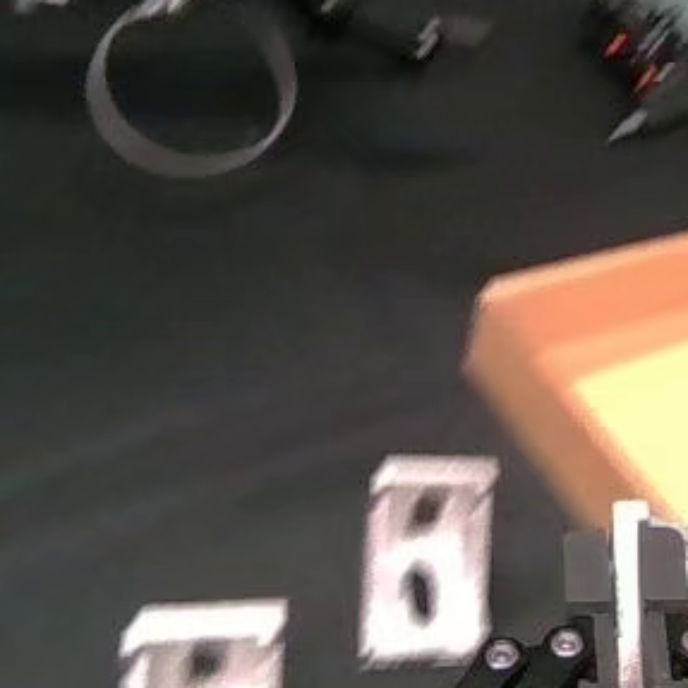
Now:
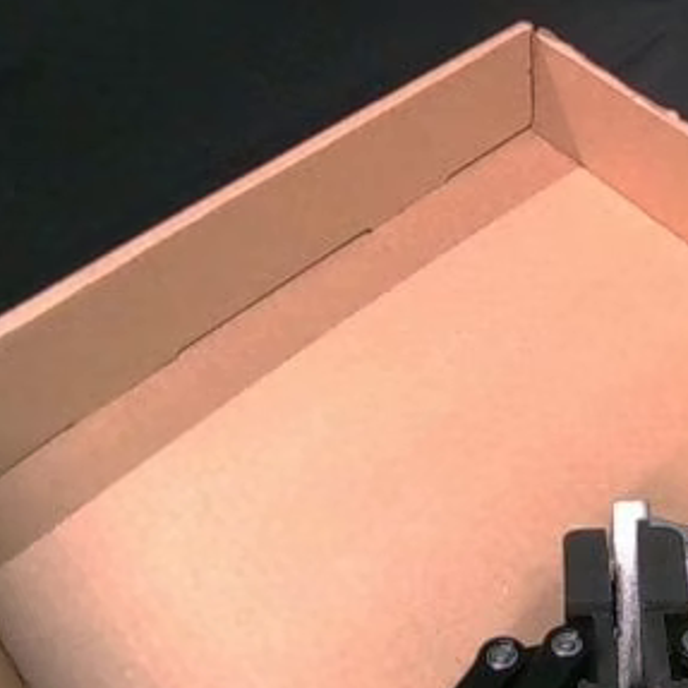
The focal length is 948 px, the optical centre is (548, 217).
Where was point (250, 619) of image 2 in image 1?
[653, 466]
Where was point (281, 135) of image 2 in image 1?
[637, 236]
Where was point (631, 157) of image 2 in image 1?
out of view
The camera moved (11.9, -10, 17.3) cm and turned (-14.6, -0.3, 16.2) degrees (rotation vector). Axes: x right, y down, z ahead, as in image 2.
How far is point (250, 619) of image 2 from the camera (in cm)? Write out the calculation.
Same point in image 1: (653, 466)
Lens distortion: small
With the camera's turn undone = (653, 466) rotated by (14.6, 0.3, -16.2) degrees = (685, 184)
Disparity in x = 685 - 250 = 435 px
Pixels from centre = 685 - 548 = 137 px
Depth = (focal length * move right - pixels from centre * move ahead) / disparity = (948 * 11.9 - 137 * 17.3) / 435 = (11281.2 - 2370.1) / 435 = 8911.1 / 435 = 20.5 cm
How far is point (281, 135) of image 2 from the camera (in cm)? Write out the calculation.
Same point in image 1: (637, 236)
Lens distortion: small
With the camera's turn undone = (637, 236) rotated by (14.6, 0.3, -16.2) degrees = (612, -34)
Disparity in x = 612 - 281 = 331 px
Pixels from centre = 612 - 548 = 64 px
Depth = (focal length * move right - pixels from centre * move ahead) / disparity = (948 * 11.9 - 64 * 17.3) / 331 = (11281.2 - 1107.2) / 331 = 10174 / 331 = 30.7 cm
